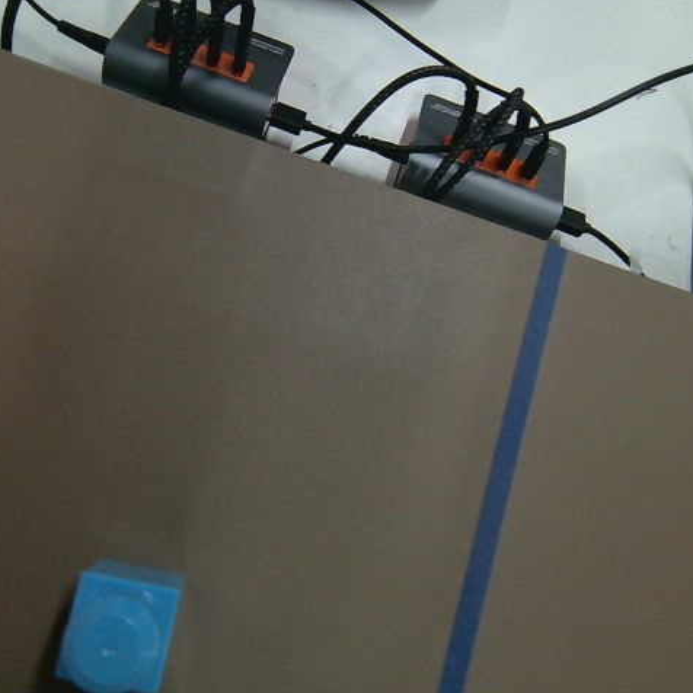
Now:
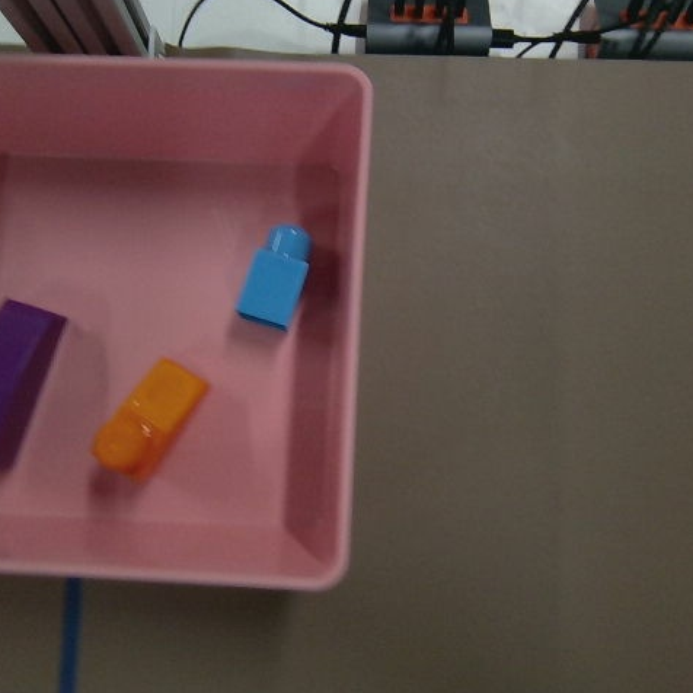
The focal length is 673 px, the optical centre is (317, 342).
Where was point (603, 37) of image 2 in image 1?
[411, 158]
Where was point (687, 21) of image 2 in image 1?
[523, 173]
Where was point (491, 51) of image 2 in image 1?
[269, 131]
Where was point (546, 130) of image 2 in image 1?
[245, 247]
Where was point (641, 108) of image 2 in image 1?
[390, 259]
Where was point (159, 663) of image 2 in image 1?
out of view
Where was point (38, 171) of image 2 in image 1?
out of view
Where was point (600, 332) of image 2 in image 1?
[220, 578]
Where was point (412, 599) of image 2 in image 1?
out of view
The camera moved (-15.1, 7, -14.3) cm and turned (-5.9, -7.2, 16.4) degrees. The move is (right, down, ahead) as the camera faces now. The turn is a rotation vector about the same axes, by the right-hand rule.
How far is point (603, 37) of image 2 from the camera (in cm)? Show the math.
In image 1: (411, 158)
Lens distortion: small
With the camera's turn undone = (411, 158) rotated by (5.9, 7.2, -16.4) degrees = (433, 44)
Parallax in x = 433 - 603 = -170 px
Pixels from centre = 433 - 317 = 116 px
Depth = (focal length × move right - pixels from centre × move ahead) / parallax = (673 × (-15.1) - 116 × (-14.3)) / (-170) = (-10162.3 - (-1658.8)) / (-170) = -8503.5 / (-170) = 50.0 cm
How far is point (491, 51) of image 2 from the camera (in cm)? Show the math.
In image 1: (269, 131)
Lens distortion: small
With the camera's turn undone = (269, 131) rotated by (5.9, 7.2, -16.4) degrees = (283, 66)
Parallax in x = 283 - 491 = -208 px
Pixels from centre = 283 - 317 = -34 px
Depth = (focal length × move right - pixels from centre × move ahead) / parallax = (673 × (-15.1) - (-34) × (-14.3)) / (-208) = (-10162.3 - 486.2) / (-208) = -10648.5 / (-208) = 51.2 cm
